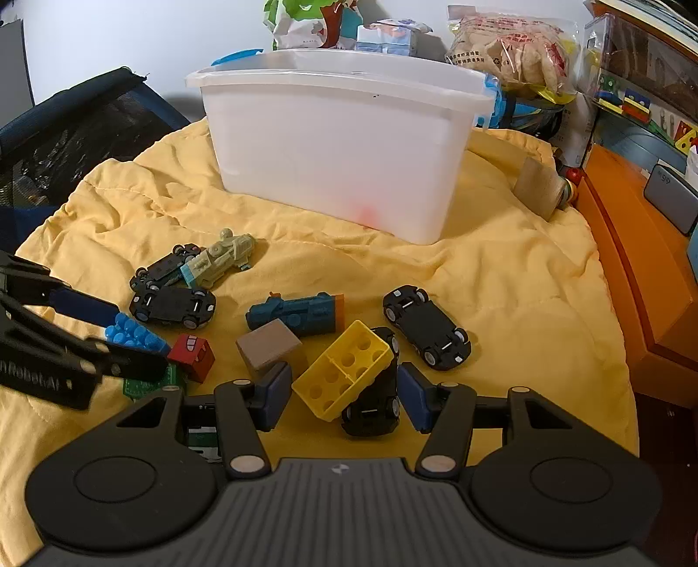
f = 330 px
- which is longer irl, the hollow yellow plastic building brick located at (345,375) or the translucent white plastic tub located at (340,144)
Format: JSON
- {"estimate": "translucent white plastic tub"}
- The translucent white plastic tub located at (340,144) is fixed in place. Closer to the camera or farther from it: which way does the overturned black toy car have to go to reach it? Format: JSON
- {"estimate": "farther"}
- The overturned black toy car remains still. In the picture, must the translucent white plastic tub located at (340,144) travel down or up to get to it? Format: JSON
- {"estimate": "down"}
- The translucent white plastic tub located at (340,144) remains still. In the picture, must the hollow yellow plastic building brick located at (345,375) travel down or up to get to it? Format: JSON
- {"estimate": "up"}
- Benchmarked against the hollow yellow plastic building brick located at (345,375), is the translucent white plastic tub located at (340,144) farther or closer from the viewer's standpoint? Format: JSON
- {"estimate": "farther"}
